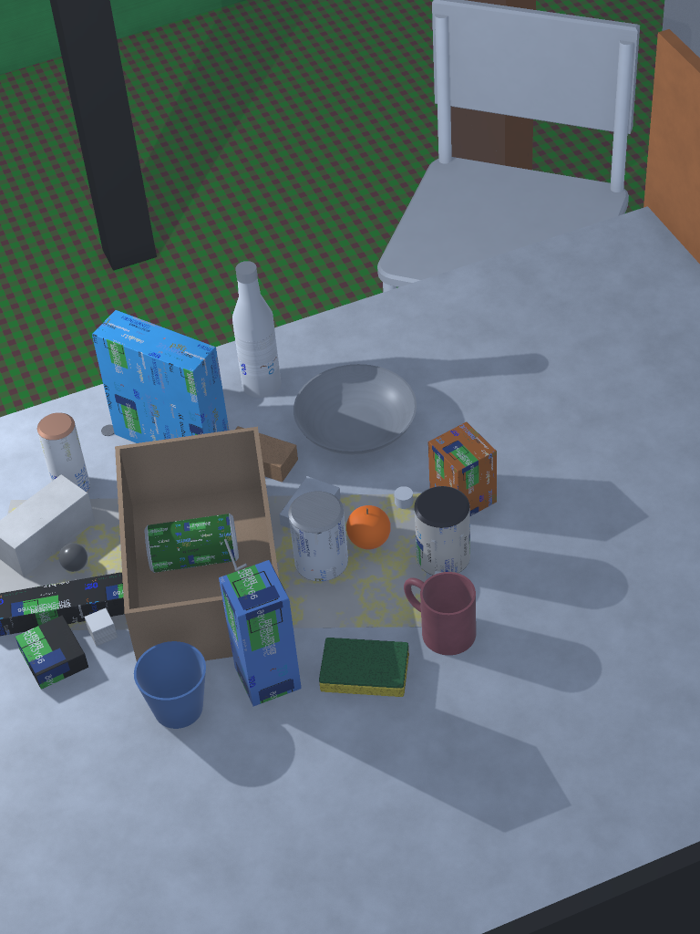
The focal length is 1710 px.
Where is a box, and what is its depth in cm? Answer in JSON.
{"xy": [261, 632], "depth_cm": 211.0}
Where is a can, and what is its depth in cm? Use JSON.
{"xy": [442, 530], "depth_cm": 226.1}
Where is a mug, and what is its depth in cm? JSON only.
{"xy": [446, 611], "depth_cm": 228.7}
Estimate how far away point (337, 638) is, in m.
2.244
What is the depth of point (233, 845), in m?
2.070
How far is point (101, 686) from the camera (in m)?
2.244
